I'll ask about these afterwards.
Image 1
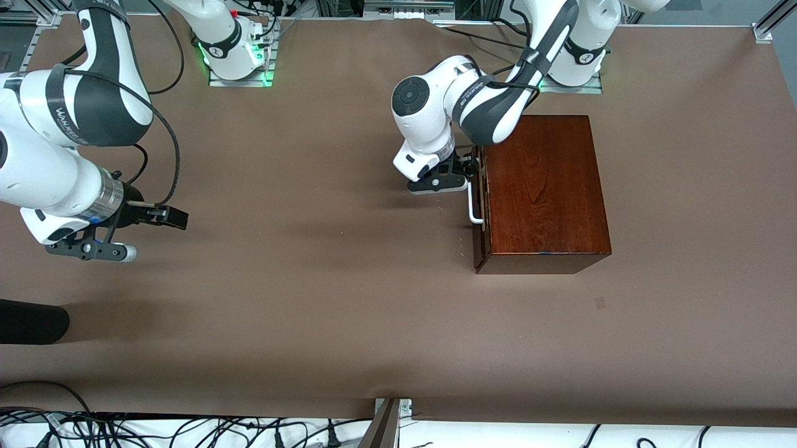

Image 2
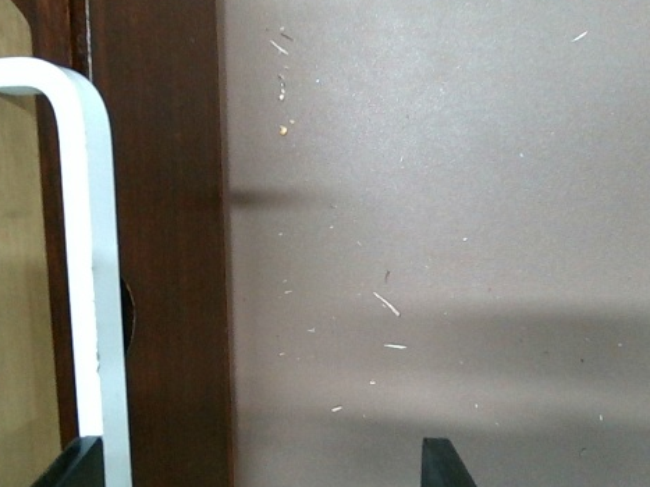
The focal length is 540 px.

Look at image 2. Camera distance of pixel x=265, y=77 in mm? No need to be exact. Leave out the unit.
281
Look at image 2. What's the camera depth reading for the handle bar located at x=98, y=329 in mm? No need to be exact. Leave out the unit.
139
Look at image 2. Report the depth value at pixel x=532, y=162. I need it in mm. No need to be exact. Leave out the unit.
255
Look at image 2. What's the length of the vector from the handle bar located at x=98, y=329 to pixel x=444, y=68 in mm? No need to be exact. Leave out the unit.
198
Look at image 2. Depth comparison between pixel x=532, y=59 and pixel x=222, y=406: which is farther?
pixel x=222, y=406
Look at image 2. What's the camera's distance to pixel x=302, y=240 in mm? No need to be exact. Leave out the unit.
285
